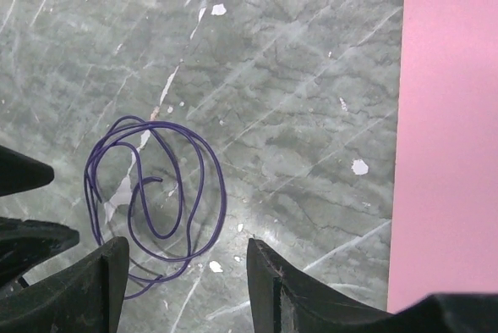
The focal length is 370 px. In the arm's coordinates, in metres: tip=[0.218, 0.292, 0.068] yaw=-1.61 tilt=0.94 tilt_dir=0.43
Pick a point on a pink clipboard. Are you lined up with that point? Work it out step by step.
Pink clipboard: pixel (472, 226)
Going straight down, the gripper lands at: (248, 230)
Gap right in the image ≈ 0.099 m
Gap up in the image ≈ 0.009 m
Image right, in the arm's axes = (cos(yaw), sin(yaw)) = (cos(-1.61), sin(-1.61)) = (-0.039, -0.999)
Image up, in the arm's axes = (-sin(yaw), cos(yaw)) = (0.999, -0.039)
Move = gap right × image right + gap up × image up = 0.099 × (-0.039, -0.999) + 0.009 × (0.999, -0.039) = (0.005, -0.099) m
New position = tip + move = (0.218, 0.292) + (0.005, -0.099) = (0.223, 0.193) m
Distance to move = √(0.005² + (-0.099)²) = 0.099 m
Lined up (within 0.02 m)? 0.099 ≥ 0.02, so no
